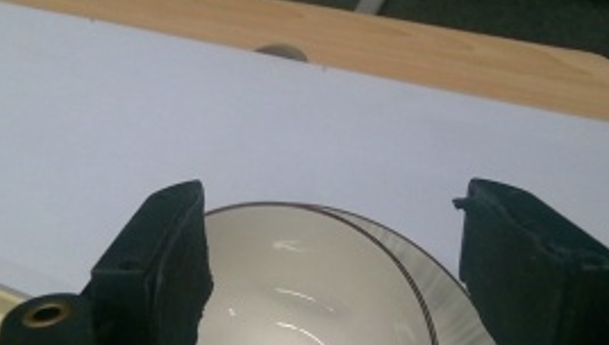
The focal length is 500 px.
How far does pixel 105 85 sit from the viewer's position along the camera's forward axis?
348 millimetres

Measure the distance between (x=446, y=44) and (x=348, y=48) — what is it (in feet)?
0.255

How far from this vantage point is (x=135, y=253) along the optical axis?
0.071 m

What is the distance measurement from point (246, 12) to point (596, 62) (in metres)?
0.284

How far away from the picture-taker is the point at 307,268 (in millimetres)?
202

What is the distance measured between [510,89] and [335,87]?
13.1 centimetres

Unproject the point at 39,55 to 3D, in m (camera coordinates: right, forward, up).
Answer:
(-0.203, 0.373, 0.090)

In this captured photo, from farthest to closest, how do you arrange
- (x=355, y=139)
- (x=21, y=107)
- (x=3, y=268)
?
(x=21, y=107) > (x=355, y=139) > (x=3, y=268)

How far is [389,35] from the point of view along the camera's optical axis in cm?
40.8

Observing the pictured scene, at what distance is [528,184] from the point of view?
0.280 m

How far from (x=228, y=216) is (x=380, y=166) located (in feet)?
0.417

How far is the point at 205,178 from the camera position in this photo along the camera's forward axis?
0.956 feet

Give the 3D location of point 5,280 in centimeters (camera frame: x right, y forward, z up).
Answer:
(-15.7, 25.3, -5.7)

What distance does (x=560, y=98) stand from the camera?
357 mm

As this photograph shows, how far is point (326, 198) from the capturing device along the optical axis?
27.9cm

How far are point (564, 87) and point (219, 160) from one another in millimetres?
255

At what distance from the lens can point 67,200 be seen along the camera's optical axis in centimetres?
28.4

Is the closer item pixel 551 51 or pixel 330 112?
pixel 330 112

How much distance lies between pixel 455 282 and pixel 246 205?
0.089m

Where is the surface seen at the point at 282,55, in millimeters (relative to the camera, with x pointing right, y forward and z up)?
(-17, 393, 92)

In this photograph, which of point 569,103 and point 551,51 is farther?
point 551,51

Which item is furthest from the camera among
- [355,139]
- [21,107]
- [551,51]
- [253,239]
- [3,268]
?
[551,51]
